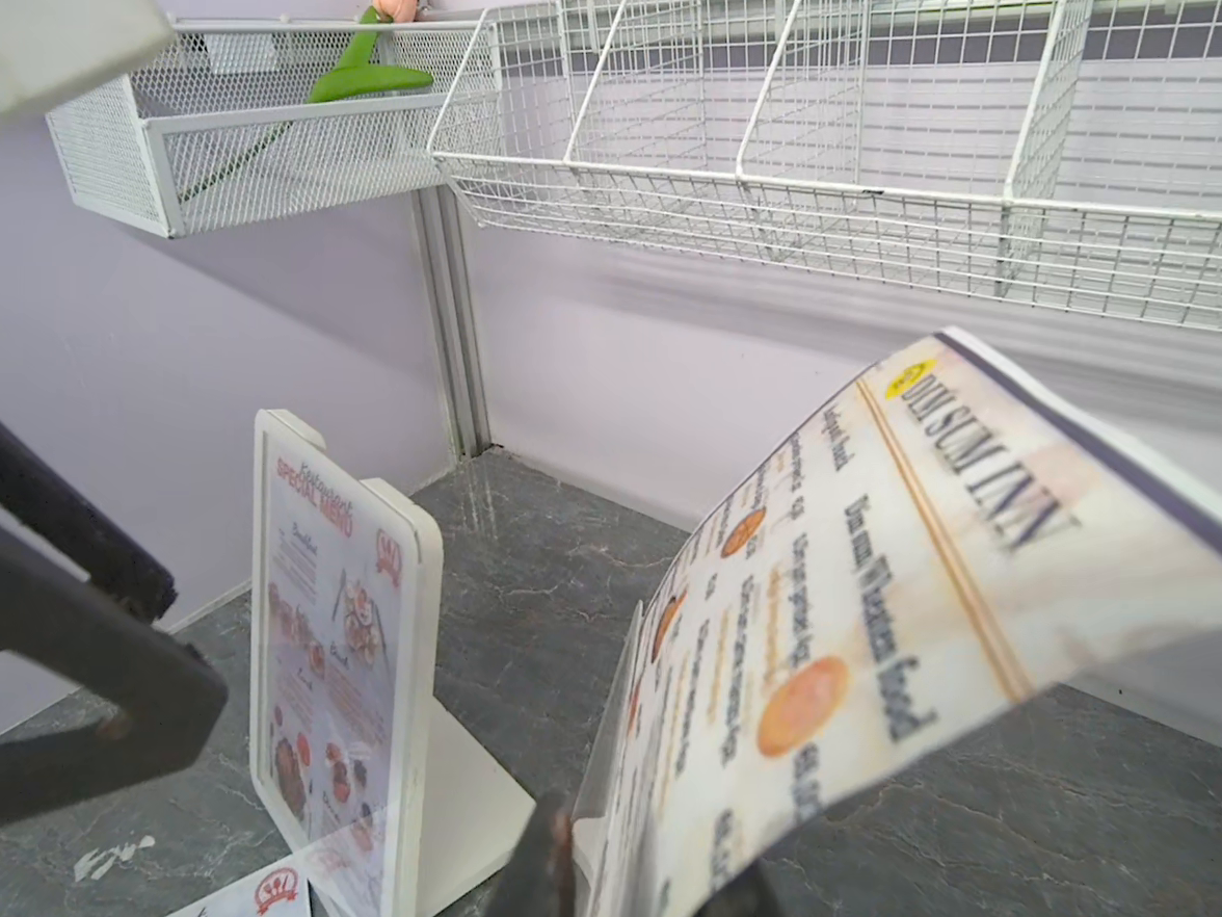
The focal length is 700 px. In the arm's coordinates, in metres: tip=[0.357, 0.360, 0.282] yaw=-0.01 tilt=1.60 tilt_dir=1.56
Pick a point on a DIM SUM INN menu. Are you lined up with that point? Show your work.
DIM SUM INN menu: pixel (919, 568)
Spot straight below the gripper: (630, 839)
Gap right in the picture ≈ 0.038 m
Gap up in the picture ≈ 0.006 m
Picture right, in the arm's axes = (cos(yaw), sin(yaw)) = (cos(-0.01), sin(-0.01)) = (1.000, -0.010)
Picture up, in the arm's axes = (-sin(yaw), cos(yaw)) = (0.010, 1.000)
Move = gap right × picture right + gap up × picture up = 0.038 × (1.000, -0.010) + 0.006 × (0.010, 1.000) = (0.038, 0.006) m
Target = tip + move = (0.357, 0.360) + (0.038, 0.006) = (0.395, 0.366) m
Distance to move = √(0.038² + 0.006²) = 0.038 m
Lined up (within 0.02 m)? 0.038 ≥ 0.02, so no
